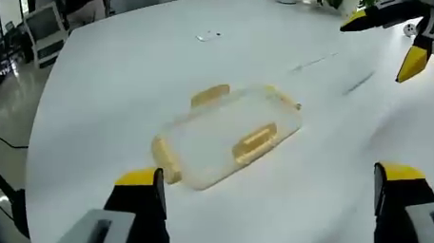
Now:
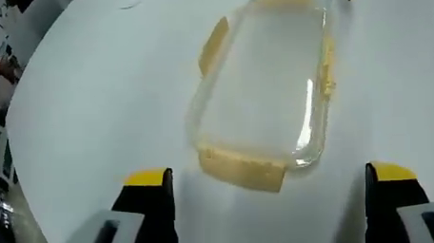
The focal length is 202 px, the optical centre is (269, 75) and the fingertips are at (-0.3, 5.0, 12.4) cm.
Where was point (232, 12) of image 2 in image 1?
[248, 85]
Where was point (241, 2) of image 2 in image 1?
[267, 81]
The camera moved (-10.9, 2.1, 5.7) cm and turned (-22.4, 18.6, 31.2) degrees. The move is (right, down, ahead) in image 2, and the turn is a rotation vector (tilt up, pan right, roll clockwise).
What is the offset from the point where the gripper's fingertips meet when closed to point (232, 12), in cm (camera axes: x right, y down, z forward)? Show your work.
In image 1: (248, 85)
Lens distortion: small
Corrected for the turn = (248, 85) rotated by (22.4, -18.6, -31.2) degrees = (163, 35)
Parallax in x = 163 - 232 = -69 px
Pixels from centre = 163 - 269 = -106 px
Depth = (focal length * move right - pixels from centre * move ahead) / parallax = (202 * (-10.9) - (-106) * 5.7) / (-69) = (-2201.8 - (-604.2)) / (-69) = -1597.6 / (-69) = 23.2 cm
Right of the camera ≈ -4.4 cm
Down from the camera ≈ -7.6 cm
Offset = (right, down, depth) - fingertips = (-4.4, -7.6, 23.2) - (-0.3, 5.0, 12.4) = (-4.1, -12.6, 10.8) cm
Between the fingers? no
